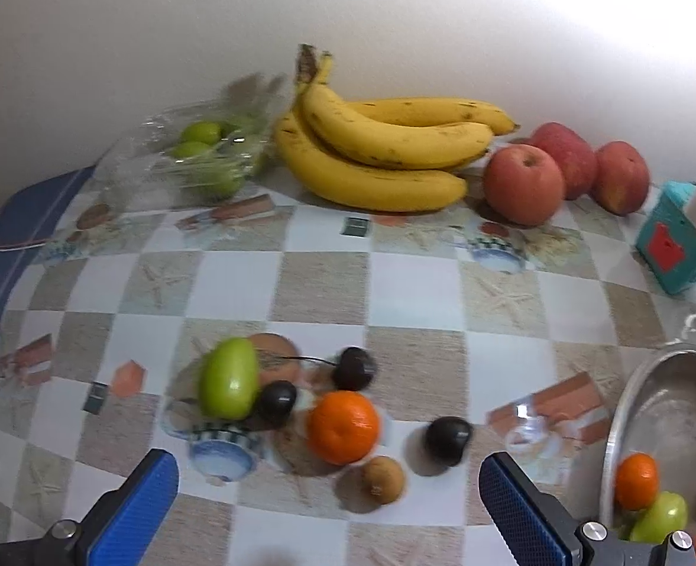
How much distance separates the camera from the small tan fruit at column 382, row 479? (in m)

approx. 0.162 meters

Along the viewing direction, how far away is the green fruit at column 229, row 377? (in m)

approx. 0.189 meters

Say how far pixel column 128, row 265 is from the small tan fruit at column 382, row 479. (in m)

approx. 0.273 meters

